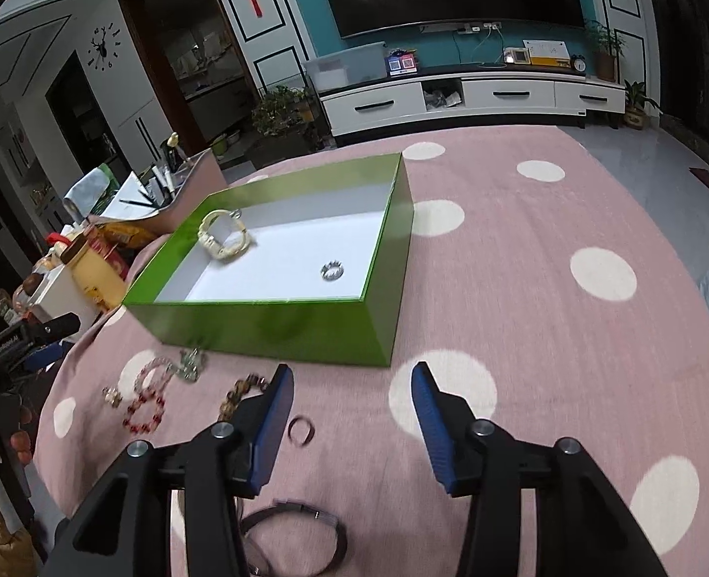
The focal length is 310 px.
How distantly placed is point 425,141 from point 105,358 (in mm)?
619

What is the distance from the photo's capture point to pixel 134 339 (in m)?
0.327

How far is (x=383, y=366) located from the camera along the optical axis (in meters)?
0.212

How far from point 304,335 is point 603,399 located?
21.2 centimetres

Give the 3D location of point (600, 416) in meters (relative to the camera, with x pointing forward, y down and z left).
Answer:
(0.135, 0.082, -0.158)

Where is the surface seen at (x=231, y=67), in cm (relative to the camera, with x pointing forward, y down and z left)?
(296.0, -287.4, 159.3)

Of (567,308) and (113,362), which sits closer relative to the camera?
(567,308)

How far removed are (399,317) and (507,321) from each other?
86mm

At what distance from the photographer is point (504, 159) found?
379 millimetres

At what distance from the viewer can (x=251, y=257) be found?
14.31 inches

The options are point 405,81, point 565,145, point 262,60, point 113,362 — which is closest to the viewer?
point 113,362

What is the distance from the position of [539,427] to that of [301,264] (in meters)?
0.269

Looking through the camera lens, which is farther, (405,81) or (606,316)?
(405,81)

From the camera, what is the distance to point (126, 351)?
316mm

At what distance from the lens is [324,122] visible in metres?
1.827

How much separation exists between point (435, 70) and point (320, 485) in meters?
1.971

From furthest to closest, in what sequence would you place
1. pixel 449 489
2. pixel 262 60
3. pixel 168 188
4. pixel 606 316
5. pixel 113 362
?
pixel 262 60 → pixel 168 188 → pixel 113 362 → pixel 606 316 → pixel 449 489

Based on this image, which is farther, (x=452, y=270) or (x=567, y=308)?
(x=452, y=270)

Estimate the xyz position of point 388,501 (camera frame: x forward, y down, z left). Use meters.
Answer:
(0.147, 0.125, -0.020)

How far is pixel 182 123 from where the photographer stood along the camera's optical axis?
83.01 inches

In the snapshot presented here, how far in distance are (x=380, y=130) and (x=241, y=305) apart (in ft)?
5.972

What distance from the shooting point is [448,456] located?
0.224 feet

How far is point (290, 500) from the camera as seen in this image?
0.159m
